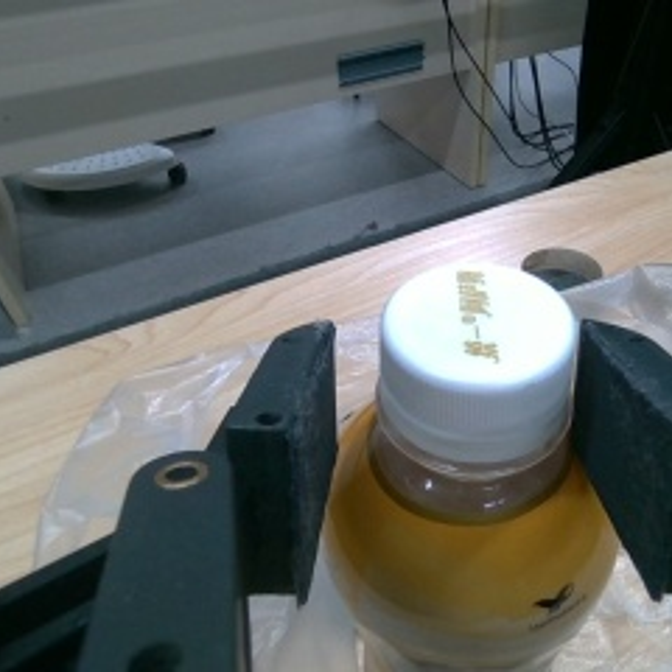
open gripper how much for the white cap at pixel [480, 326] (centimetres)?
Approx. 2.5 centimetres.
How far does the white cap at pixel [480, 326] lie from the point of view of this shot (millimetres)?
Approx. 78 millimetres.
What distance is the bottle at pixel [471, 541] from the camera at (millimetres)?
Approx. 84 millimetres.
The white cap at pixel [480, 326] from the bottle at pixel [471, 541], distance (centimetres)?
Approx. 3.0 centimetres.
